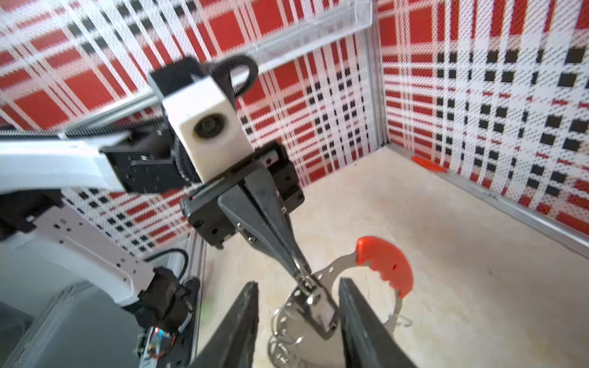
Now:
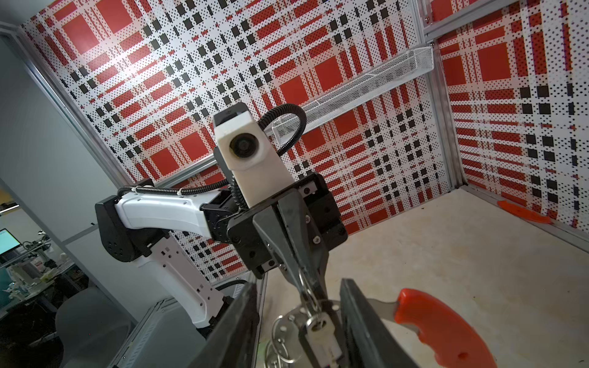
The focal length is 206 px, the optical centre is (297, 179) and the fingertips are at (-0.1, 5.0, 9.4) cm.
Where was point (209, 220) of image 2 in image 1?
[116, 165]
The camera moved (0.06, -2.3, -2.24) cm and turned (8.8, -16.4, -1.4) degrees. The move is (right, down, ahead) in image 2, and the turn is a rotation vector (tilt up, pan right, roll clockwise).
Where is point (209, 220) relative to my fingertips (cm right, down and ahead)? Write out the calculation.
Same point in image 1: (116, 165)
Lens distortion: small, but non-square pixels can throw off triangulation
Depth by eye: about 31.2 cm
Right of the camera: about -13.3 cm
Down from the camera: about 5.8 cm
From the fingertips = (right, down, depth) - fingertips = (-13.3, 5.8, 31.2) - (-0.1, 5.0, 9.4) = (-13.2, 0.8, 21.8) cm
Would closing now pinch that exact spot? no
